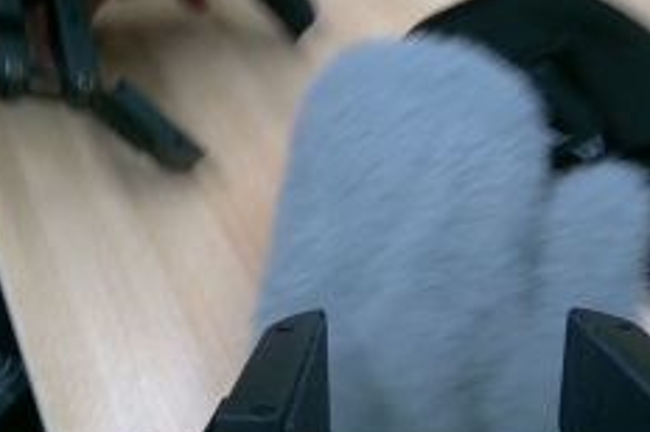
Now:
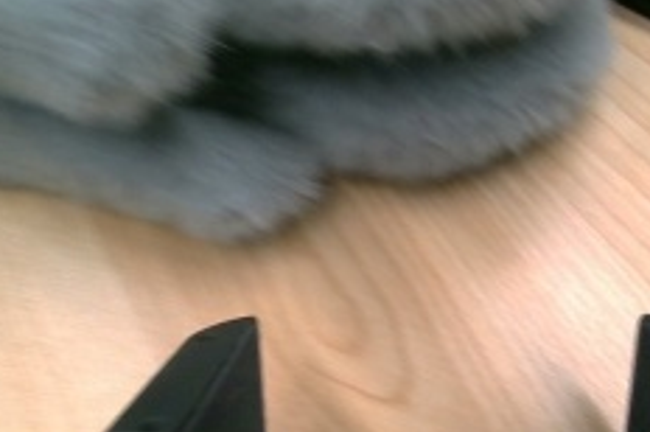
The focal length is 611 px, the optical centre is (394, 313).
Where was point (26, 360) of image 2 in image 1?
out of view
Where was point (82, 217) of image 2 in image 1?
hidden
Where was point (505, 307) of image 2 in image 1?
out of view
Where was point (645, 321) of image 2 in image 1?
on the gripper
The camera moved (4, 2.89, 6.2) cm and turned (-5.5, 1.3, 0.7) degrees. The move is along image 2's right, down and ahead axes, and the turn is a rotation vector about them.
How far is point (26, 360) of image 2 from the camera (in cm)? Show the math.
Same point in image 1: out of view, so can't triangulate
Depth by eye ≈ 12.4 cm
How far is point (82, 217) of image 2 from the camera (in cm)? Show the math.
Same point in image 1: hidden, so can't triangulate
Depth by eye ≈ 13.8 cm
